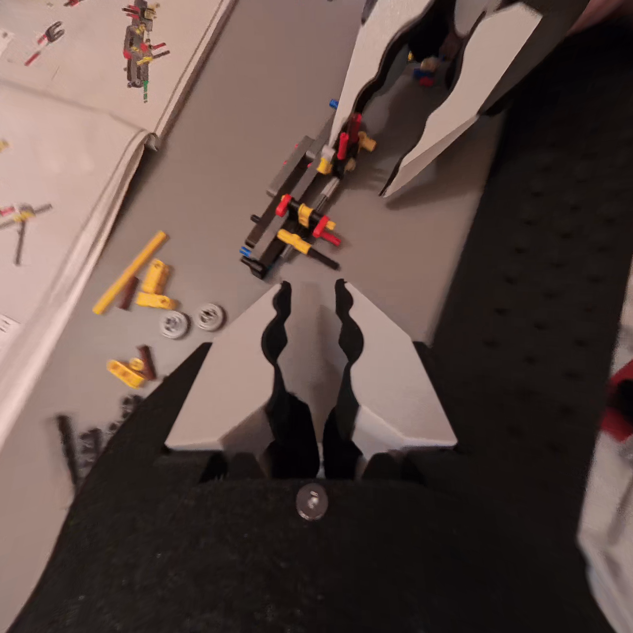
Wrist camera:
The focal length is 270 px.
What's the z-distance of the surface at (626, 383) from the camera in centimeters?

17.6

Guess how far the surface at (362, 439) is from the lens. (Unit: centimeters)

7.2

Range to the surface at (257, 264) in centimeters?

17.9

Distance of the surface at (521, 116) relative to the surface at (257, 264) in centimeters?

22.4

